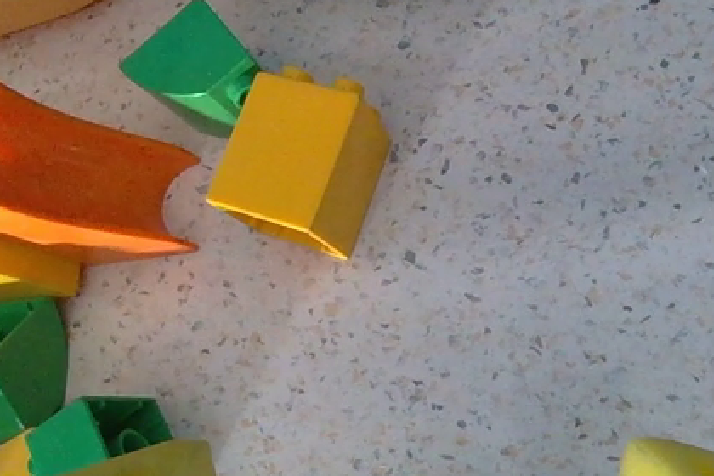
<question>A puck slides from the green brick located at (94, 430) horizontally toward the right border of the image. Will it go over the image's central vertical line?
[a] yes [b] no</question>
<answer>a</answer>
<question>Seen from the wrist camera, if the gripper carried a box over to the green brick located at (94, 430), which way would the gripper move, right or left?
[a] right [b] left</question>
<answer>b</answer>
